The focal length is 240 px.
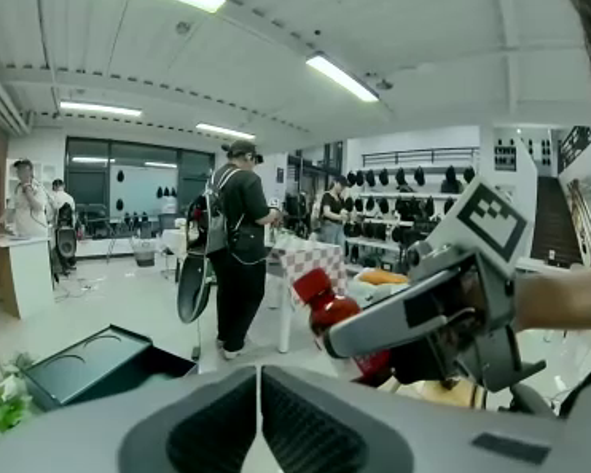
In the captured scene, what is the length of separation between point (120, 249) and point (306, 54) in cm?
454.3

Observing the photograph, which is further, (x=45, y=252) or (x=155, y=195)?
(x=155, y=195)

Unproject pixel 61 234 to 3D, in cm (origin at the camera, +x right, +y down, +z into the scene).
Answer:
(-332.4, -7.0, 247.0)

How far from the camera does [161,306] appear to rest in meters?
2.197

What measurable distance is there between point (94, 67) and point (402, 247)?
15.669ft

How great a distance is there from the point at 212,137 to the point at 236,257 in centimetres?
419.7

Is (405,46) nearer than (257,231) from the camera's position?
No

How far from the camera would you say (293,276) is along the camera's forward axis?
61.52 inches

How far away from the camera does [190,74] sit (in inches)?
104.89

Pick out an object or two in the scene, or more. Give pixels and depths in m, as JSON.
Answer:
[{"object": "person", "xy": [239, 250], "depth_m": 1.408}, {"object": "box", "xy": [83, 363], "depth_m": 0.306}]

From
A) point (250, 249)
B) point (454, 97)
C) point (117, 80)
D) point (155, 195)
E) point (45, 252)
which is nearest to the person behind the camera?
point (250, 249)

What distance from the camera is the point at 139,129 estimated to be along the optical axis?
384.1 cm

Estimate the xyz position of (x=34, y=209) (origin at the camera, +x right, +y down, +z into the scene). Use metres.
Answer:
(-2.743, -0.342, 1.657)

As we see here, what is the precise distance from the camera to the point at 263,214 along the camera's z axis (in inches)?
56.29

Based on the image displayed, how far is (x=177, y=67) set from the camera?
2470mm

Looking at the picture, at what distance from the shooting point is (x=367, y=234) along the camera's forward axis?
12.630ft

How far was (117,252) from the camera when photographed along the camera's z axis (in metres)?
3.925

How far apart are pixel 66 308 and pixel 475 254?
9.745 feet
